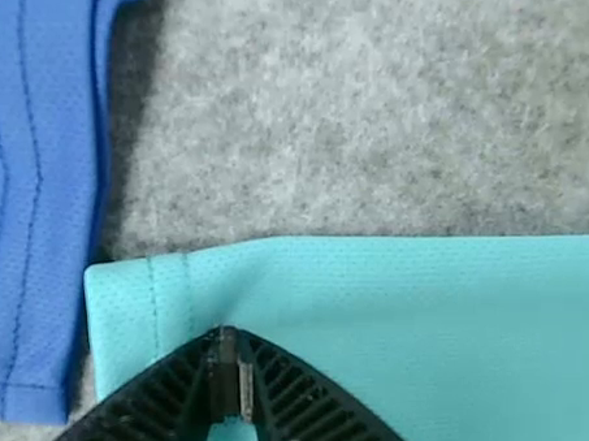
### how far away is point (168, 264) from the camera in this shot
It's about 11.6 centimeters away.

### More than 22 centimeters between the camera and point (480, 374)? Reply YES or NO.
NO

### At what distance from the camera does point (407, 52) appear?
11.8 centimeters from the camera.

### How far off is point (241, 288) from whoever took this picture?
Close to 11.8 centimeters.

### the depth at point (541, 290)?
About 12.3 centimeters from the camera.

### Compute the depth of point (418, 203) in camera coordinates.
I'd estimate 12.2 centimeters.

